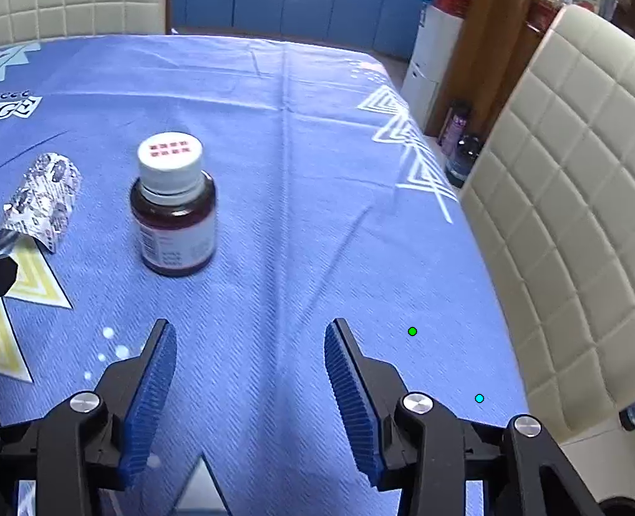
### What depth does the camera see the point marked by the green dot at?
The distance between the lens and the point marked by the green dot is 21.3 cm.

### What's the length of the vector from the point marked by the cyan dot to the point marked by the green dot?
A straight line from the point marked by the cyan dot to the point marked by the green dot would be 5.7 cm long.

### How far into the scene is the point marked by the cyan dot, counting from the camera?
The camera depth at the point marked by the cyan dot is 19.4 cm.

